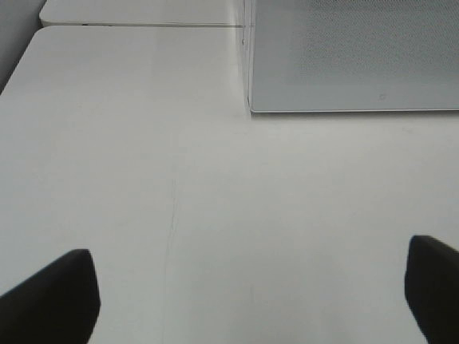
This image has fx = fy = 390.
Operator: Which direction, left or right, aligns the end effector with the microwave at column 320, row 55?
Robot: right
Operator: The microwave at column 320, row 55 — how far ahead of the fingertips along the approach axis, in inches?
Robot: 15.7
